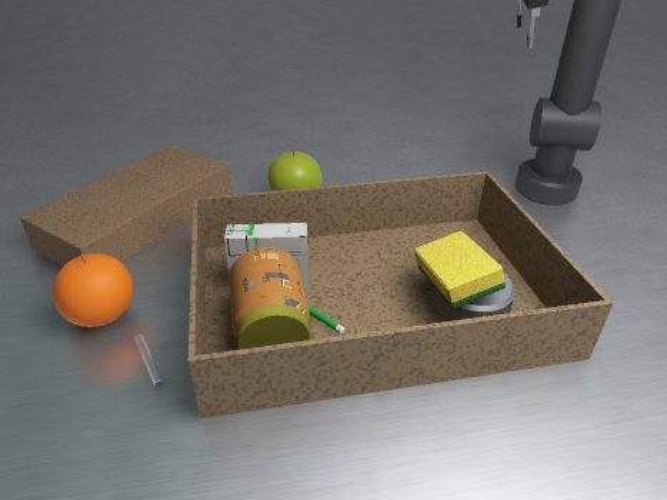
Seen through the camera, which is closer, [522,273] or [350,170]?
[522,273]

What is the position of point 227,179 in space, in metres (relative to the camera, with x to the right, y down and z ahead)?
(-0.157, -0.105, 0.764)

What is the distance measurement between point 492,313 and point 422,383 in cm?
10.6

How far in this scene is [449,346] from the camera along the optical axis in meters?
0.472

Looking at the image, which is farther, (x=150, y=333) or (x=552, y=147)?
(x=552, y=147)

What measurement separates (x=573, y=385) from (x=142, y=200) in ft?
1.766

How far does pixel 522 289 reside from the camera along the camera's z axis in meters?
0.607

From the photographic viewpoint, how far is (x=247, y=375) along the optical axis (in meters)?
0.442

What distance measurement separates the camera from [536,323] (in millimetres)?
478

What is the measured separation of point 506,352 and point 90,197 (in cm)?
53.7

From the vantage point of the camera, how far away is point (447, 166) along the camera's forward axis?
86.0 centimetres

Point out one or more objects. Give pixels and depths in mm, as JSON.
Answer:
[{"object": "jar", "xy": [267, 300], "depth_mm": 476}, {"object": "box", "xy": [127, 206], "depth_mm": 656}, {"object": "sponge", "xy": [459, 269], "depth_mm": 522}]

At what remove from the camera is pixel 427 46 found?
4.731 feet

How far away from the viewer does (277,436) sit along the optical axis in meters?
0.450

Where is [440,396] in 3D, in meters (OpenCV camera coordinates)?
(0.099, 0.135, 0.488)

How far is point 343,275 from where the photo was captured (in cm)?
62.3

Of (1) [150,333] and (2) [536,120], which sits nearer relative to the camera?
(1) [150,333]

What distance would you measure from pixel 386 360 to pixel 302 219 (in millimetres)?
258
